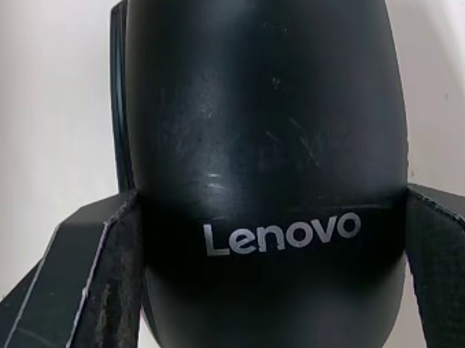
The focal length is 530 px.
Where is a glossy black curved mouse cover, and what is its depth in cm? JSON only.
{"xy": [266, 113], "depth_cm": 8.9}
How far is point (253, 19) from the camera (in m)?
0.093
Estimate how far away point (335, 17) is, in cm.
9.6
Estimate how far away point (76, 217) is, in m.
0.082
